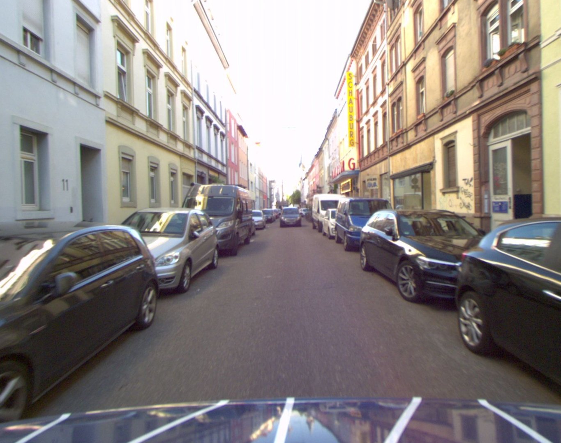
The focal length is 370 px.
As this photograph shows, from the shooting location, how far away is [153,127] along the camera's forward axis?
16.4 m

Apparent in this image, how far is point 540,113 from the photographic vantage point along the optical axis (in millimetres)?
8535

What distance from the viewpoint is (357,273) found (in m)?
9.42

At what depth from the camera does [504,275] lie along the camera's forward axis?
350 centimetres

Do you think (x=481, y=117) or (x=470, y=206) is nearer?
(x=481, y=117)

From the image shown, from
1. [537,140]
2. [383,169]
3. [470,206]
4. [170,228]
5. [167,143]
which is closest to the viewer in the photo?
[170,228]

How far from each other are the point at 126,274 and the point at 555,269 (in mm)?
4372

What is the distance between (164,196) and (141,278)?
13.3 m

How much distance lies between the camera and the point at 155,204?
16847mm

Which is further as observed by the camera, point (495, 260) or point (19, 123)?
point (19, 123)

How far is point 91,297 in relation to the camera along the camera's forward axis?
3.76 meters

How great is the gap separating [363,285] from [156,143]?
39.3 ft

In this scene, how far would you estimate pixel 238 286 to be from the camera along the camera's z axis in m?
8.10

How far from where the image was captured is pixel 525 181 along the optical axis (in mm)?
11419

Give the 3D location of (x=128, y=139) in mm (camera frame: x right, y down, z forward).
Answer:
(-5569, -3016, 13890)

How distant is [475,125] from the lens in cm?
1159

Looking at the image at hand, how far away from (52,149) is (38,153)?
15.6 inches

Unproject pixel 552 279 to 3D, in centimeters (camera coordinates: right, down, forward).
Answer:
(210, 44, 284)

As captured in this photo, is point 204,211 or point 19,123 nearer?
point 19,123

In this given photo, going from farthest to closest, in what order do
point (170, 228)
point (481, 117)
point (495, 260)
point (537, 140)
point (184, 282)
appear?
1. point (481, 117)
2. point (537, 140)
3. point (170, 228)
4. point (184, 282)
5. point (495, 260)

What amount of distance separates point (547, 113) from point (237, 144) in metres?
35.9

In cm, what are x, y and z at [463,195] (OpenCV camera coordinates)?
(635, -91, 1276)

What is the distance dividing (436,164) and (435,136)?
1.12 metres
